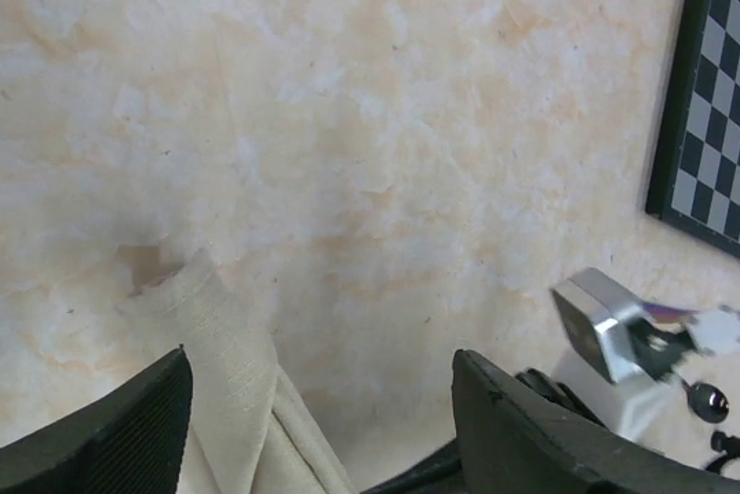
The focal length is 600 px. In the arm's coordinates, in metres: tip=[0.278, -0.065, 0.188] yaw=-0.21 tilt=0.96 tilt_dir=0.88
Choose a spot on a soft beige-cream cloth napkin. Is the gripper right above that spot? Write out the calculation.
Soft beige-cream cloth napkin: at (277, 471)
Spot straight below the gripper: (132, 313)
Offset right in the picture: about 0.053 m
Offset up in the picture: about -0.074 m
Picture right, in the arm's axes = (cos(yaw), sin(yaw)) = (cos(-0.21), sin(-0.21)) = (0.978, -0.208)
Picture up, in the arm's axes = (-sin(yaw), cos(yaw)) = (0.208, 0.978)
Move = offset right * picture right + offset up * picture up = 0.053 * (0.978, -0.208) + (-0.074) * (0.208, 0.978) = (0.036, -0.083) m
Target = tip + move = (0.278, -0.065) + (0.036, -0.083) = (0.314, -0.148) m
Distance to move = sqrt(0.036^2 + (-0.083)^2) = 0.090 m
Lined up (within 0.02 m)? 0.090 >= 0.02, so no
